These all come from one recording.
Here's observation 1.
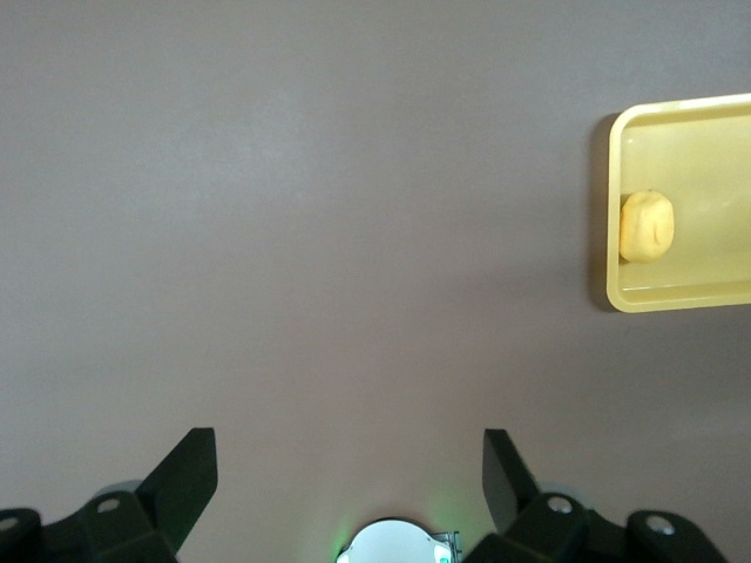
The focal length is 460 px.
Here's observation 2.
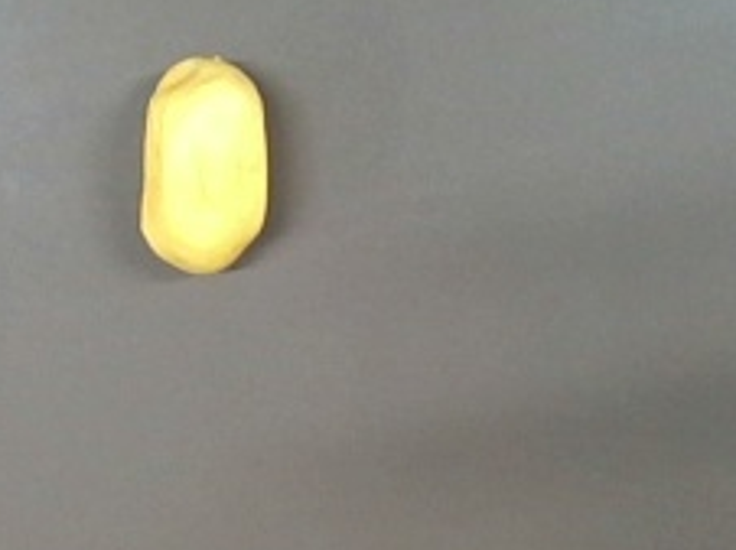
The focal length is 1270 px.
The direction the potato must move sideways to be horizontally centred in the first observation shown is left.
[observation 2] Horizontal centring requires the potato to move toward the right.
